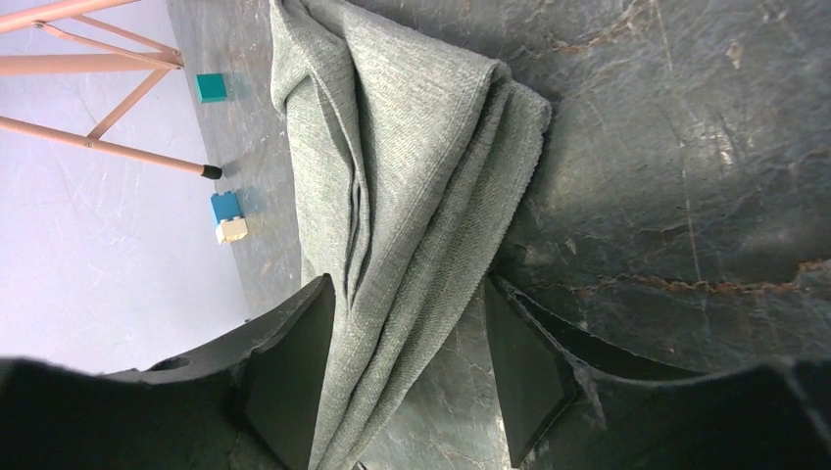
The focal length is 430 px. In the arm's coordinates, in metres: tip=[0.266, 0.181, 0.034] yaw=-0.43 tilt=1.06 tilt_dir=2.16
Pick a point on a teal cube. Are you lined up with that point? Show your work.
Teal cube: at (212, 92)
Spot straight below the gripper: (408, 284)
Offset right in the image ≈ -0.406 m
Offset up in the image ≈ 0.037 m
Image right, in the arm's axes = (cos(yaw), sin(yaw)) = (cos(-0.43), sin(-0.43)) = (0.909, -0.417)
Image up, in the arm's axes = (-sin(yaw), cos(yaw)) = (0.417, 0.909)
Move = offset right × image right + offset up × image up = -0.406 × (0.909, -0.417) + 0.037 × (0.417, 0.909) = (-0.354, 0.203) m
Goal = tip + move = (0.266, 0.181) + (-0.354, 0.203) = (-0.088, 0.384) m
Length of the move = √((-0.354)² + 0.203²) = 0.408 m
Lined up (within 0.02 m)? 0.408 ≥ 0.02, so no
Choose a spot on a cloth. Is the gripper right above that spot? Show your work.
Cloth: at (416, 126)
Spot straight below the gripper: (408, 284)
Offset right in the image ≈ -0.003 m
Offset up in the image ≈ 0.054 m
Image right, in the arm's axes = (cos(yaw), sin(yaw)) = (cos(-0.43), sin(-0.43)) = (0.909, -0.417)
Image up, in the arm's axes = (-sin(yaw), cos(yaw)) = (0.417, 0.909)
Move = offset right × image right + offset up × image up = -0.003 × (0.909, -0.417) + 0.054 × (0.417, 0.909) = (0.020, 0.050) m
Goal = tip + move = (0.266, 0.181) + (0.020, 0.050) = (0.286, 0.231) m
Length of the move = √(0.020² + 0.050²) = 0.054 m
Lined up (within 0.02 m)? 0.054 ≥ 0.02, so no
